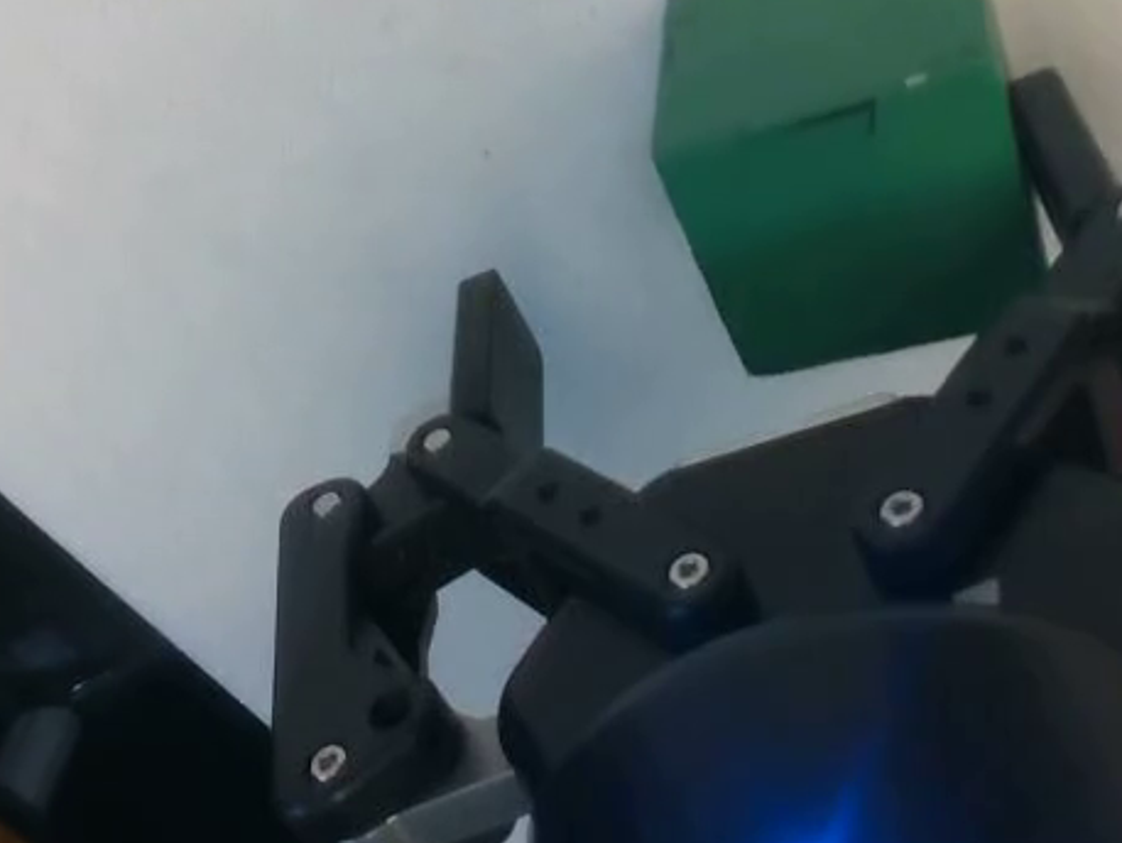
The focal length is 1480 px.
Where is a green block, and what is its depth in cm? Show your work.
Location: (846, 133)
Endpoints: (667, 188), (1007, 103)
Span in the image = √((1007 − 667)² + (188 − 103)²) = 350 px
Actual span ≈ 5.0 cm
Depth = focal length × actual span / span in the image = 1480 × 5.0 / 350 = 21.1 cm
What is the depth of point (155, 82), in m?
0.285
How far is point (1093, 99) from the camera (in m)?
0.260
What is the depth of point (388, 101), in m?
0.280
